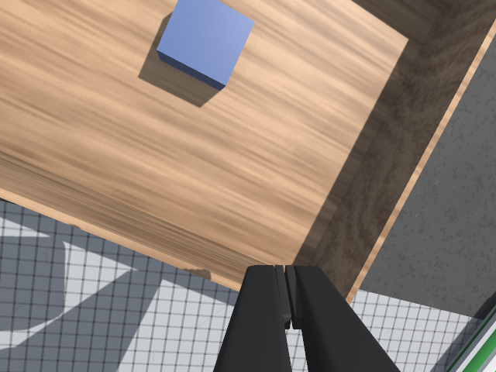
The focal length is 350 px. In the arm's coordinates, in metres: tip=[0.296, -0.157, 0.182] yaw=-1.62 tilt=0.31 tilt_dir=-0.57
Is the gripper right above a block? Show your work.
Block: pixel (204, 40)
Spot straight below the gripper: (232, 197)
Error right in the picture ≈ -0.018 m
Error up in the picture ≈ 0.076 m
Picture right, in the arm's axes = (cos(yaw), sin(yaw)) = (cos(-1.62), sin(-1.62)) = (-0.049, -0.999)
Picture up, in the arm's axes = (-sin(yaw), cos(yaw)) = (0.999, -0.049)
Move = error right · picture right + error up · picture up = -0.018 · (-0.049, -0.999) + 0.076 · (0.999, -0.049) = (0.077, 0.014) m
Goal = tip + move = (0.296, -0.157) + (0.077, 0.014) = (0.373, -0.143) m
Length of the move = √(0.077² + 0.014²) = 0.078 m
Lined up (within 0.02 m)? 0.078 ≥ 0.02, so no
